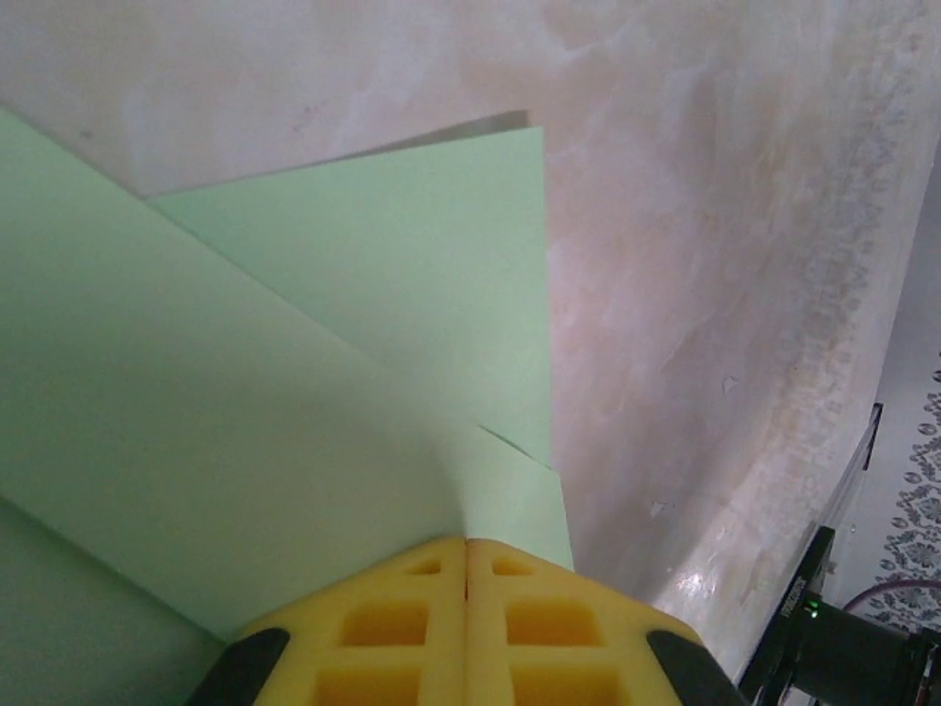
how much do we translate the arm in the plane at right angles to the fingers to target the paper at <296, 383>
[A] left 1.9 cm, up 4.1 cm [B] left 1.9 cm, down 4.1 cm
A
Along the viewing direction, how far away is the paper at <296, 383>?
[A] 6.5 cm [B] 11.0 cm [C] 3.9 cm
A
